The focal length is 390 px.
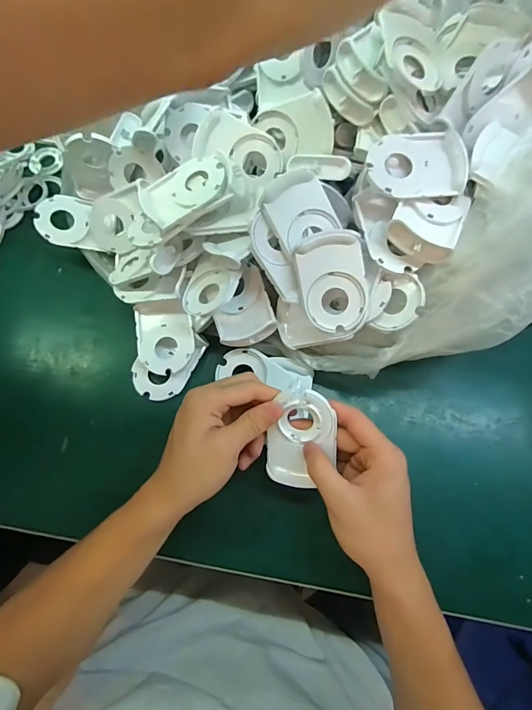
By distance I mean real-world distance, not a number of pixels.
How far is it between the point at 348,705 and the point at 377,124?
0.60m

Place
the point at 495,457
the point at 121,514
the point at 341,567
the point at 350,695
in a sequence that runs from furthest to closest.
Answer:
1. the point at 350,695
2. the point at 495,457
3. the point at 341,567
4. the point at 121,514

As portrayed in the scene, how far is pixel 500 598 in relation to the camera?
336 mm

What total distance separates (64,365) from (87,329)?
4.4 cm

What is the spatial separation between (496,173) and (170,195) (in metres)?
0.28

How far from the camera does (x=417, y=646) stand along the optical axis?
27.0 cm

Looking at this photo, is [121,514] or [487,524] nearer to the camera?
[121,514]

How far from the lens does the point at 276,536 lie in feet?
1.15

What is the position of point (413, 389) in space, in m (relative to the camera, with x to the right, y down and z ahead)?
(0.151, 0.035, 0.400)

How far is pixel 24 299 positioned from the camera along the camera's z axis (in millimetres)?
448

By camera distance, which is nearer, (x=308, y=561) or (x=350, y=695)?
(x=308, y=561)

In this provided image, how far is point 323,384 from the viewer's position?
0.41m

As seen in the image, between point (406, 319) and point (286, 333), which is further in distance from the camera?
point (286, 333)

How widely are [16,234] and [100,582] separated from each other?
1.296 ft

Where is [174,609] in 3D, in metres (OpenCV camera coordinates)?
(-0.105, 0.290, 0.445)

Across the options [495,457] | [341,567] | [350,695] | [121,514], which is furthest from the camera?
[350,695]

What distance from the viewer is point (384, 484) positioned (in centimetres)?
27.2

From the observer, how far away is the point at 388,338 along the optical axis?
1.209 ft

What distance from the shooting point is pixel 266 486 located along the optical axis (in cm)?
36.6

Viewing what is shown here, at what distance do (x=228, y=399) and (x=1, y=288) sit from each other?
0.33 meters

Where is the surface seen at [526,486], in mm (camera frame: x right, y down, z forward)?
(245, 124, 368)

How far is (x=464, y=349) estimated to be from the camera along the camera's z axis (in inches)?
12.87

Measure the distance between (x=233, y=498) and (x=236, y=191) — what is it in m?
0.28
